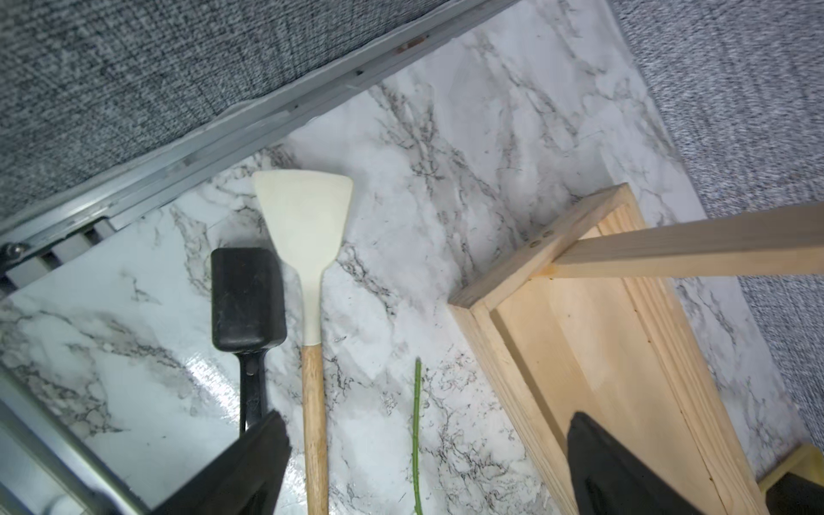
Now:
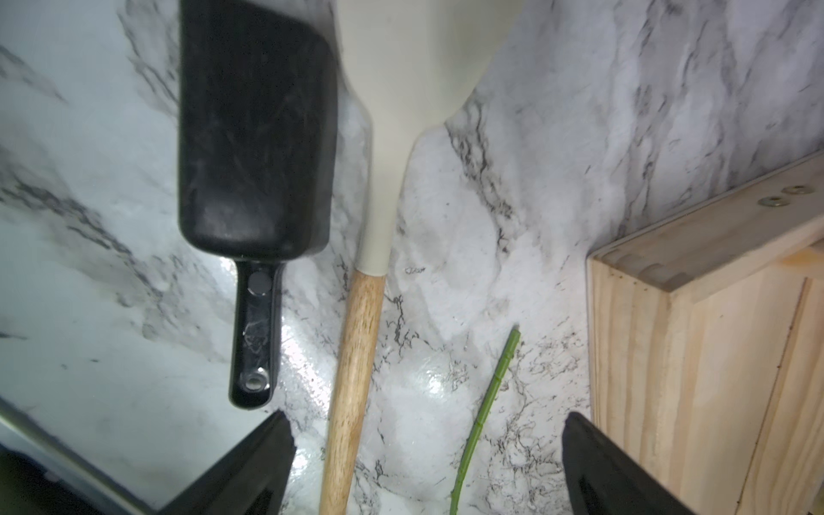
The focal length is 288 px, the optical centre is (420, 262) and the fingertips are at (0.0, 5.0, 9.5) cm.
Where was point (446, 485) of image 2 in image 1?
[408, 501]
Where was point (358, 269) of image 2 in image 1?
[304, 345]
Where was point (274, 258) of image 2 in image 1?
[256, 347]
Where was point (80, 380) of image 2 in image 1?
[156, 452]
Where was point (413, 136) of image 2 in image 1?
[319, 271]
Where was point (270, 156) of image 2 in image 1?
[250, 300]
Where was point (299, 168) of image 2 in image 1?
[263, 302]
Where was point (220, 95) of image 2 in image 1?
[228, 283]
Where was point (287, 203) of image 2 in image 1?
[259, 318]
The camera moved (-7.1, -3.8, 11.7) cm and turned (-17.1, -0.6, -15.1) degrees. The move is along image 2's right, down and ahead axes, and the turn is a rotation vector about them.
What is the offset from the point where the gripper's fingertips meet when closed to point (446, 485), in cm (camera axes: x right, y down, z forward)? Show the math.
Same point in image 1: (408, 501)
Lens distortion: small
With the camera's turn undone = (408, 501) rotated by (17.1, 0.6, 15.1) degrees = (371, 374)
Disparity in y = 374 − 485 = -111 px
Pixels from centre = 374 − 262 = 112 px
Depth = (focal length × move down − pixels from centre × move ahead) / disparity = (288 × (-3.8) − 112 × 11.7) / (-111) = (-1094.4 − 1310.4) / (-111) = -2404.8 / (-111) = 21.7 cm
Right of the camera ≈ 1.9 cm
Down from the camera ≈ 15.8 cm
Offset = (right, down, depth) − fingertips = (1.9, 15.8, 21.7) − (0.0, 5.0, 9.5) = (1.9, 10.8, 12.2) cm
Would the fingertips close on that exact spot? no
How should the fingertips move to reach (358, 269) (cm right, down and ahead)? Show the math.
Same point in image 1: (304, 345)
Lens distortion: small
With the camera's turn undone = (304, 345) rotated by (17.1, 0.6, 15.1) degrees = (304, 226)
Disparity in x = 304 − 358 = -54 px
Pixels from centre = 304 − 420 = -116 px
Depth = (focal length × move right − pixels from centre × move ahead) / disparity = (288 × (-7.1) − (-116) × 11.7) / (-54) = (-2044.8 − (-1357.2)) / (-54) = -687.6 / (-54) = 12.7 cm
Right of the camera = (x − centre x) × depth / focal length = (358 − 420) × 12.7 / 288 = -2.7 cm
Down from the camera = (y − centre y) × depth / focal length = (269 − 262) × 12.7 / 288 = 0.3 cm
Offset = (right, down, depth) − fingertips = (-2.7, 0.3, 12.7) − (0.0, 5.0, 9.5) = (-2.7, -4.7, 3.2) cm
Would the fingertips close on that exact spot? no
